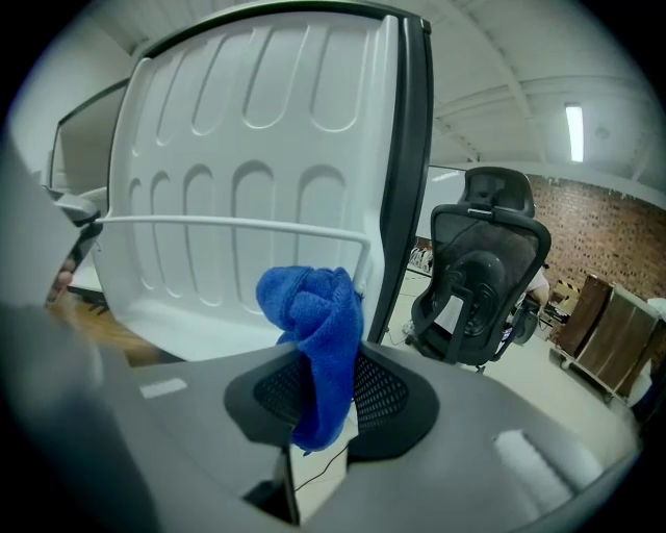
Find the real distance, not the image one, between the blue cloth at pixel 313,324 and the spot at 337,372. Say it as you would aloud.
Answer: four centimetres
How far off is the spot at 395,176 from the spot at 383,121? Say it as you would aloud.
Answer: five centimetres
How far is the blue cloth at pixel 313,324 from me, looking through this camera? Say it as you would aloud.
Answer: eight centimetres
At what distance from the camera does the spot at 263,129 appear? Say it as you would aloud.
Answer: ten centimetres
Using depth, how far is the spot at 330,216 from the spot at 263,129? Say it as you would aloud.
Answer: nine centimetres
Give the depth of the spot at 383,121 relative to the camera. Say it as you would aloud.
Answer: nine centimetres
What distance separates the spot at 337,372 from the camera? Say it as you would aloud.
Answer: eight centimetres
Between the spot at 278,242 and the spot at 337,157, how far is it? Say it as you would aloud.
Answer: eight centimetres
